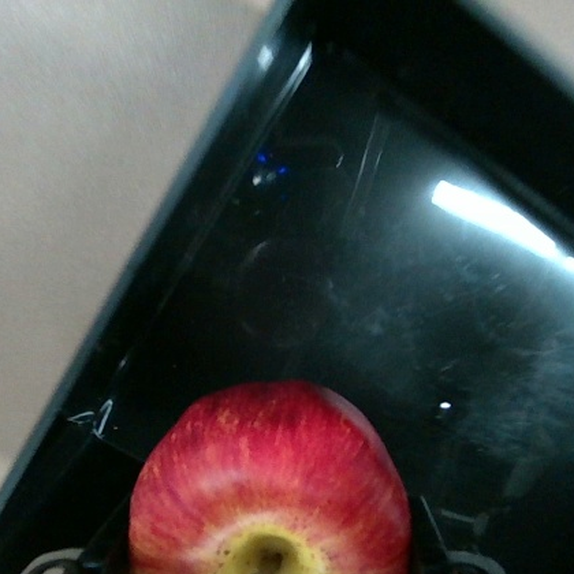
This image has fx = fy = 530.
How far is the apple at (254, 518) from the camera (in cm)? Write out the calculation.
Real size ≈ 6.6 cm
Endpoints: (130, 518), (410, 518)
Apparent size = 410 − 130 = 280 px
Distance = focal length × real size ÷ apparent size = 530 × 6.6 ÷ 280 = 12.5 cm
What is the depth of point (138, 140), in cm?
23.2
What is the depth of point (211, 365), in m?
0.266
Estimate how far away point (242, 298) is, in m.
0.255
